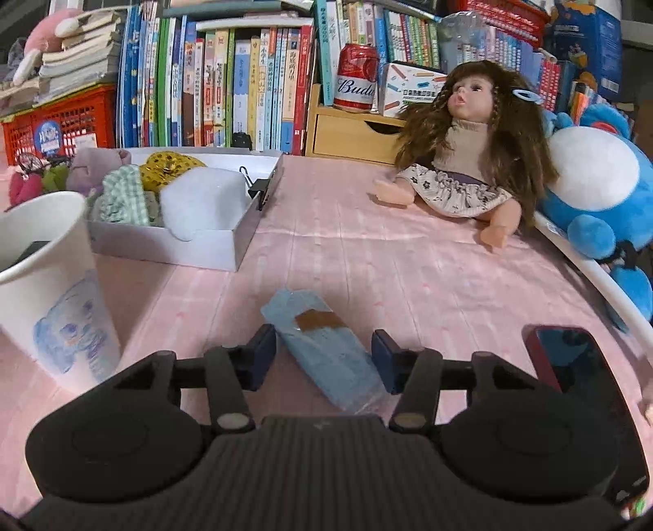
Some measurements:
1. Looking at this photo, what's the depth of the white box near (229, 241)? I need it in inches. No need to be exact.
8 inches
2. Along the viewing direction, how far away is the doll near (469, 163)? I need it in inches. No need to be exact.
13 inches
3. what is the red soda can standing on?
a small wooden drawer unit
4. Kindly provide the distance between the doll near (469, 163) and the white box near (229, 241). I need it in inches. No need to be exact.
12 inches
5. camera to the point near (200, 204) distance pls
I need it in inches. No need to be exact.
8 inches
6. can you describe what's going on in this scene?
a black gripper is reaching over a surface covered with a pink cloth, with a small light blue packet between its jaws. around it are a paper cup, a phone, a shallow box of soft items and a long-haired doll. rows of books and some plush toys fill the background.
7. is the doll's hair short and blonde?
no, it's long and brown
